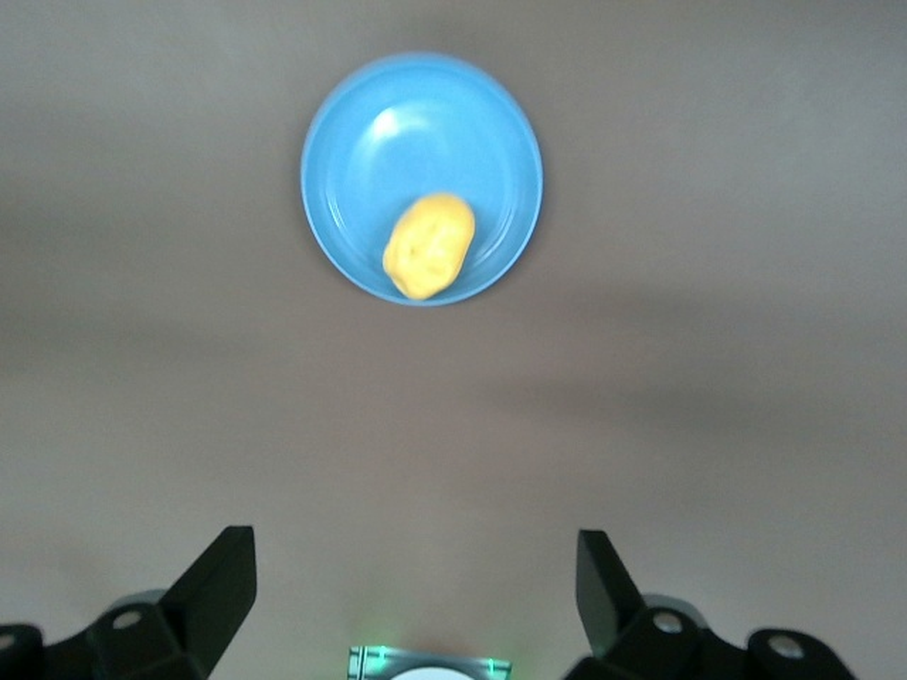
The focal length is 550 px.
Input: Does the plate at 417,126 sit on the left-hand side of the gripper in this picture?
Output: Yep
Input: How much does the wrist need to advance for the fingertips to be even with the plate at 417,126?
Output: Approx. 319 mm
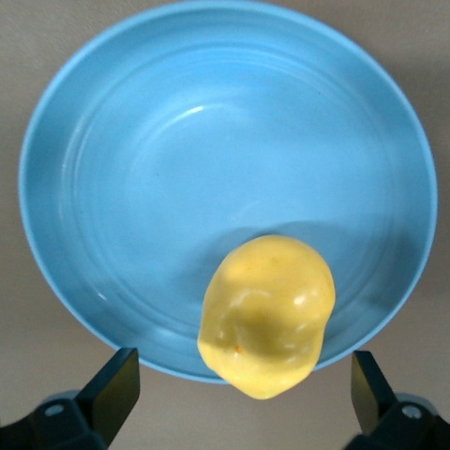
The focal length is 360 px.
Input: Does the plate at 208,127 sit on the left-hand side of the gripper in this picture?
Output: Yep
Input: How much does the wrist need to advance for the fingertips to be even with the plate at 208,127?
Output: Approx. 25 mm
